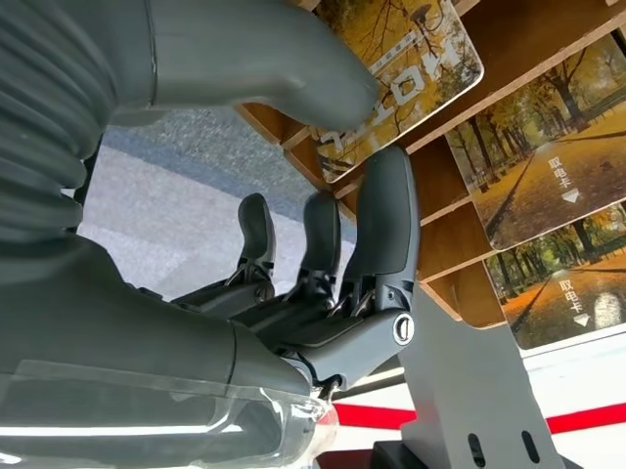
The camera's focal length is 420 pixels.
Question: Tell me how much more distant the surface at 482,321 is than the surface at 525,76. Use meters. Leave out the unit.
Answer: 0.058

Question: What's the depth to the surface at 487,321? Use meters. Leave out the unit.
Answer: 0.150

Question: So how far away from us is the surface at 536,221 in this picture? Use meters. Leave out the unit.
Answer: 0.103

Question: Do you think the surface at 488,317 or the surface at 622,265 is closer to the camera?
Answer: surface at 622,265

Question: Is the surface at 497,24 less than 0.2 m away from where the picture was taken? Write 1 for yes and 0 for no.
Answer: 1

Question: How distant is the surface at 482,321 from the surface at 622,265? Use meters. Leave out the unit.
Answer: 0.050

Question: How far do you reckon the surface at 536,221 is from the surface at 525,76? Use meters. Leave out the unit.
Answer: 0.036

